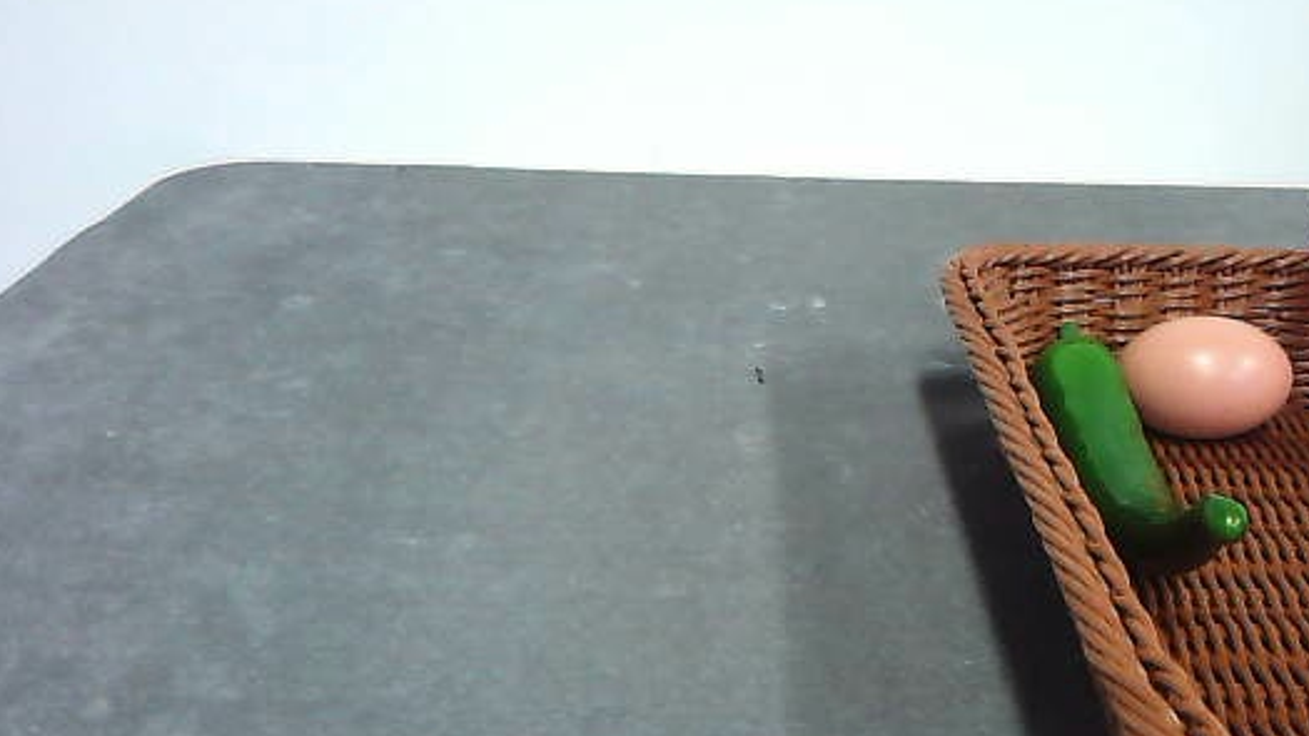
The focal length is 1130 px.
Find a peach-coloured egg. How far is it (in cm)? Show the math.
Position in the image: (1208, 375)
Edge pixels: (1205, 315), (1205, 437)
Apparent span = 437 - 315 = 122 px
Real span ≈ 4.4 cm
Distance from the camera = focal length × real span / apparent span = 1130 × 4.4 / 122 = 40.8 cm
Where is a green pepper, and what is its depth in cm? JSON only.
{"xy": [1158, 535], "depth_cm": 31.8}
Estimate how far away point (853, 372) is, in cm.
47.9
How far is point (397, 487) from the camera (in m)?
0.391
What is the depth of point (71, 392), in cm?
44.2
